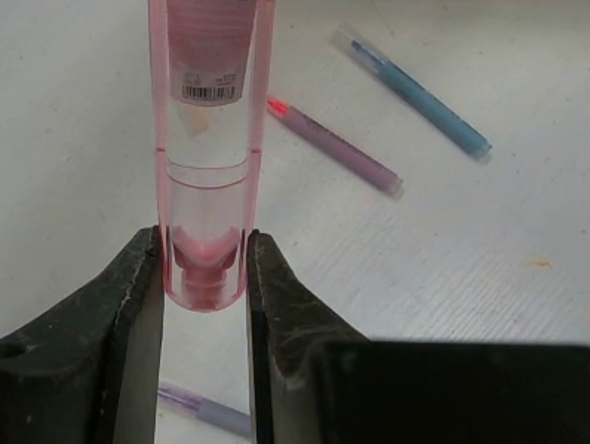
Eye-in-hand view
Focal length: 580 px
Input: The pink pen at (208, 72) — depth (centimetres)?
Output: 11.7 centimetres from the camera.
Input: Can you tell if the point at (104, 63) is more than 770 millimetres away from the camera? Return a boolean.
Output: false
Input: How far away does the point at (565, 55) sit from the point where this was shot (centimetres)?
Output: The point at (565, 55) sits about 38.5 centimetres away.
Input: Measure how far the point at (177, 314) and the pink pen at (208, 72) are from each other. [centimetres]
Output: Straight line: 23.4 centimetres.
